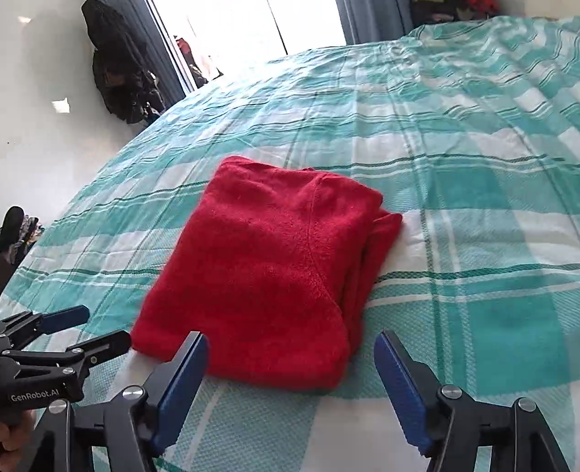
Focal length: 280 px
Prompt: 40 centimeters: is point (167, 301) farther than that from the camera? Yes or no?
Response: No.

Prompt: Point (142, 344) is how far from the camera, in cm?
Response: Roughly 19.0 centimeters.

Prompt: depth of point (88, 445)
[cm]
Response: Roughly 5.2 centimeters.

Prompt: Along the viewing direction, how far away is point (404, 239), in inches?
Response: Roughly 8.8 inches.

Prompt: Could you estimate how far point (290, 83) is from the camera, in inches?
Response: Roughly 29.1 inches.

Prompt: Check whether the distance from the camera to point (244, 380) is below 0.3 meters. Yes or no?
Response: Yes.

